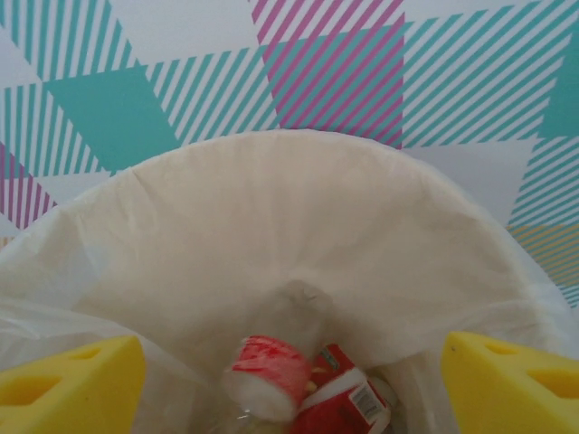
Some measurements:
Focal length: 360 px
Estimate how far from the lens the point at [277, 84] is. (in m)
around 0.240 metres
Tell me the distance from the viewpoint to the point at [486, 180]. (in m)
around 0.268 metres
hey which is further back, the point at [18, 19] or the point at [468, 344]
the point at [18, 19]
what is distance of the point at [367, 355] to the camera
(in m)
around 0.298 metres
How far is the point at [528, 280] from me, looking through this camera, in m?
around 0.130 metres
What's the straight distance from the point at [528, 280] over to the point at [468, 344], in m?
around 0.069 metres
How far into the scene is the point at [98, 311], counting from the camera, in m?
around 0.232 metres
